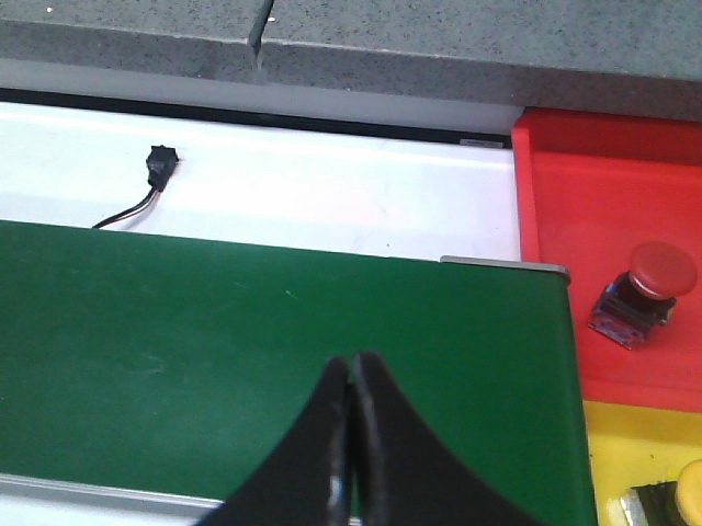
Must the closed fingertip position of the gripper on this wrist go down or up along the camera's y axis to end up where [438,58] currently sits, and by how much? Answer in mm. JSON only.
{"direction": "up", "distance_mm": 177}

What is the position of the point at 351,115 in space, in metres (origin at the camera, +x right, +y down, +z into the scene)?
(0.003, -0.123, 0.491)

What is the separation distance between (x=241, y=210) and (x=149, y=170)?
0.280 feet

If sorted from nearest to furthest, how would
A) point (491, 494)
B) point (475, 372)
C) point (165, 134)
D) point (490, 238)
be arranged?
point (491, 494) → point (475, 372) → point (490, 238) → point (165, 134)

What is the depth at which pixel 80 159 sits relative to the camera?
1.549 ft

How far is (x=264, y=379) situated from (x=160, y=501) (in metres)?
0.075

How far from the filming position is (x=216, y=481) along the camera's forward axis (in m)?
0.265

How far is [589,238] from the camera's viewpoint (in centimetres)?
43.1

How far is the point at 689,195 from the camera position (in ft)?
1.502

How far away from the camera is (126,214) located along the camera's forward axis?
0.428 meters

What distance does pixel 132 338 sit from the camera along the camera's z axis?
30.6 cm

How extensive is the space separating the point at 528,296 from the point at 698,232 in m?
0.212

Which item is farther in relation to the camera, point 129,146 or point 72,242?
point 129,146

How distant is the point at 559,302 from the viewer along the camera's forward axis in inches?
12.68

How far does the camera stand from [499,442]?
0.907 feet

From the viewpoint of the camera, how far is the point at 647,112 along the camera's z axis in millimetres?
423

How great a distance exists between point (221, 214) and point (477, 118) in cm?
23.5

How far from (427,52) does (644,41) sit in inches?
6.69

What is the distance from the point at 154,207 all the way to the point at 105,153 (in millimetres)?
80

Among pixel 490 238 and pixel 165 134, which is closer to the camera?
pixel 490 238

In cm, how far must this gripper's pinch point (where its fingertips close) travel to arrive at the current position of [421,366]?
18.8

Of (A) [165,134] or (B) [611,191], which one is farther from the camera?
(A) [165,134]

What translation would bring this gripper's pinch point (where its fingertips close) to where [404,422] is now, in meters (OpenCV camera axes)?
(0.006, -0.005, -0.033)

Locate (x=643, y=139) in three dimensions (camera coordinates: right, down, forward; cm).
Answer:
(24.7, -9.3, 45.6)

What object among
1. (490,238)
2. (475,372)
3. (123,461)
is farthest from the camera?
(490,238)

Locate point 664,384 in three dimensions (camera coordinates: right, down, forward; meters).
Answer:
(0.210, 0.089, 0.362)

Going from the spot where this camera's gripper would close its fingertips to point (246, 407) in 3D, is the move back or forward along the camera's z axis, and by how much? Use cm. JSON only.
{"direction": "forward", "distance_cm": 16.8}
